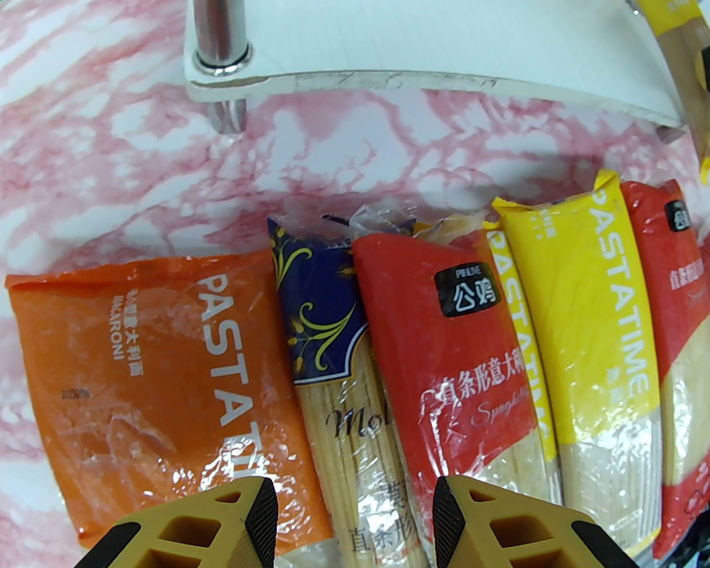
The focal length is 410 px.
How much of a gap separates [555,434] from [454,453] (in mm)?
100

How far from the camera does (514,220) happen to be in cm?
21.8

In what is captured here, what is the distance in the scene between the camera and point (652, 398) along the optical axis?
19.2cm

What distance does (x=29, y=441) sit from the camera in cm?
16.8

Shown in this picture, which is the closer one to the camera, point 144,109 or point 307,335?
point 307,335

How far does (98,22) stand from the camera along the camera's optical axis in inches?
8.95

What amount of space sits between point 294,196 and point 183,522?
0.194 m

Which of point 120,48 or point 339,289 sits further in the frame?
point 120,48

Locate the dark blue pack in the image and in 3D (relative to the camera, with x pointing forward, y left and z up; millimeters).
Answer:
[316, 320], at (169, 16, -15)

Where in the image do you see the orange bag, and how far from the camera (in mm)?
[141, 374], 151 mm

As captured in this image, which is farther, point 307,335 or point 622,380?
point 622,380

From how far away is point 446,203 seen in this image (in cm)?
25.3

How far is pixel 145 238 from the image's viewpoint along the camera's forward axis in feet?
0.687

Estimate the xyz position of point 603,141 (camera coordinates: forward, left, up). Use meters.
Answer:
(0.307, -0.231, 0.134)

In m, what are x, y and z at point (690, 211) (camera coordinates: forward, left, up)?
(0.330, -0.380, 0.085)

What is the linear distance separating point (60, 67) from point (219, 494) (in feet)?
1.071

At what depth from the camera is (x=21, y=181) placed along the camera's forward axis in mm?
195

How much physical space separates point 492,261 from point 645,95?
0.800 ft

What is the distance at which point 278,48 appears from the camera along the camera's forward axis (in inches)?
7.01
